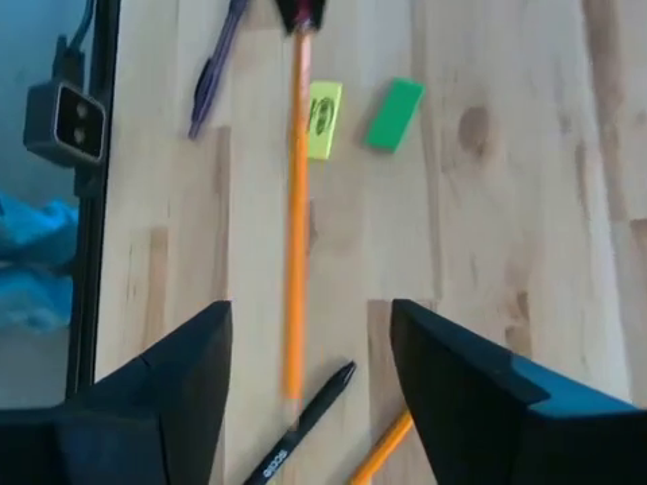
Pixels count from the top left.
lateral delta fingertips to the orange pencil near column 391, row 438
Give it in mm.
Right 54 mm
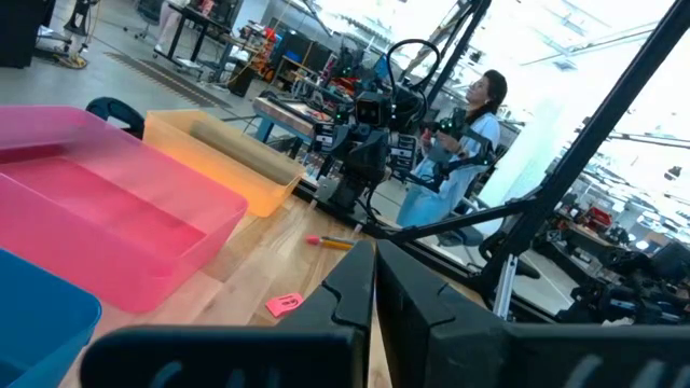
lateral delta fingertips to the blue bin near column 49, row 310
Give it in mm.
Left 193 mm
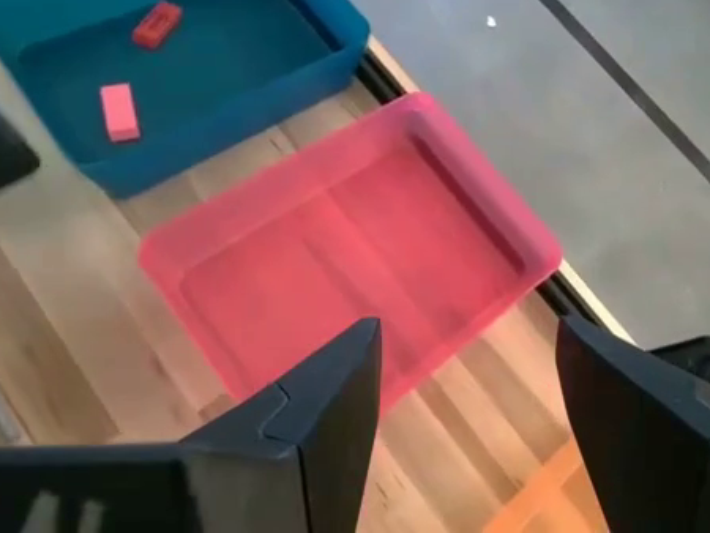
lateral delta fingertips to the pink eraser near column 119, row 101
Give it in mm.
Left 265 mm
